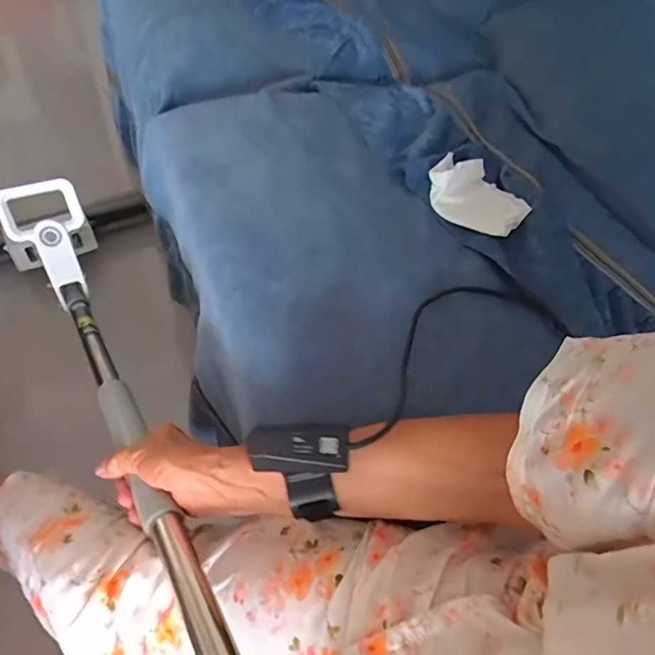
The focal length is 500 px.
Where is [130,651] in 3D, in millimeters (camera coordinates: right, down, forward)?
(-147, 242, 375)

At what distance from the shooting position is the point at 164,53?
76.3cm

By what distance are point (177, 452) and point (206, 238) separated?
0.768 ft

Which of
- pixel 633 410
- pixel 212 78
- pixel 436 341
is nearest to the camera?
pixel 633 410

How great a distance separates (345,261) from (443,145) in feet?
0.83

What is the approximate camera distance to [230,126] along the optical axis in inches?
25.48

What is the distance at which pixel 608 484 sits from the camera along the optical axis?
0.23 metres

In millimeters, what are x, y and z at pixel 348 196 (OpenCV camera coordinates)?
(24, -151, 581)

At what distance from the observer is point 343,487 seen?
0.38 metres

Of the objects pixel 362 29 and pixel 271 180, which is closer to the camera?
pixel 271 180

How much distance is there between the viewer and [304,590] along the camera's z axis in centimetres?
36.1

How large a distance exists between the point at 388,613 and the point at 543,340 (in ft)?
0.97

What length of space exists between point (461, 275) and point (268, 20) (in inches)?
24.13

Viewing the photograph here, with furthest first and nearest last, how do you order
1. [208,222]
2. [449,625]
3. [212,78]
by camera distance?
[212,78] → [208,222] → [449,625]

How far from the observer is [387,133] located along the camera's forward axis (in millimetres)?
689

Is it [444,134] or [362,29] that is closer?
[444,134]

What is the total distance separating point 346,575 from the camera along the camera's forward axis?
361mm

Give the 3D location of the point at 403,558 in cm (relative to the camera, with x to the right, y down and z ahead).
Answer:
(5.5, 16.6, 36.3)

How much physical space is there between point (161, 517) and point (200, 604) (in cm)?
8.0

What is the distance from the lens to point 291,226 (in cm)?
54.8

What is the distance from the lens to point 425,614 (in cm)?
33.1

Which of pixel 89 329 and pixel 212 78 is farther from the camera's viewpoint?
pixel 212 78

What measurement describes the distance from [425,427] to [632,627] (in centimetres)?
18.7
